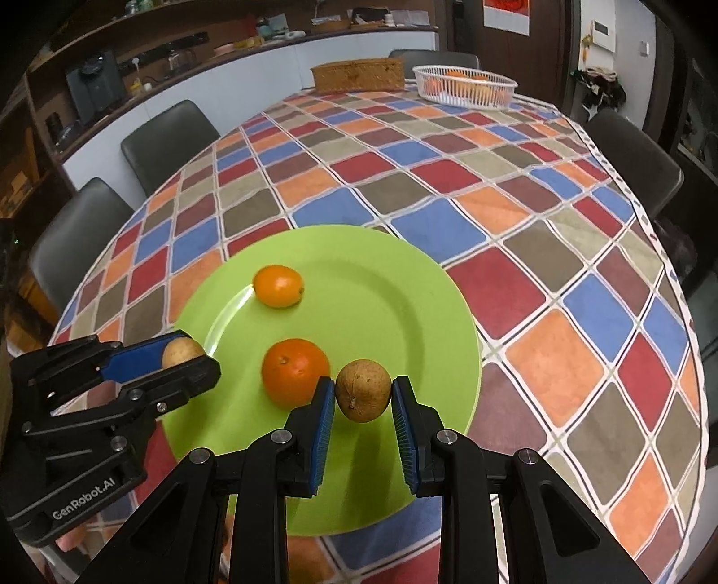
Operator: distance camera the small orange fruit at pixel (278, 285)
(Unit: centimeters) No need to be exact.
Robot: 18
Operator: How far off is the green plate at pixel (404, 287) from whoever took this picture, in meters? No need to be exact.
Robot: 0.19
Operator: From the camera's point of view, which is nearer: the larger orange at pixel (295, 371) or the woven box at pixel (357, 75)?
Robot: larger orange
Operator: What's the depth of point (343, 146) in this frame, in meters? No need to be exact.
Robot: 0.36
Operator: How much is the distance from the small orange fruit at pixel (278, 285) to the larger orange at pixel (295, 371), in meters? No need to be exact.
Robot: 0.07
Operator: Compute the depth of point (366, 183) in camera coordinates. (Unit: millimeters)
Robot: 291
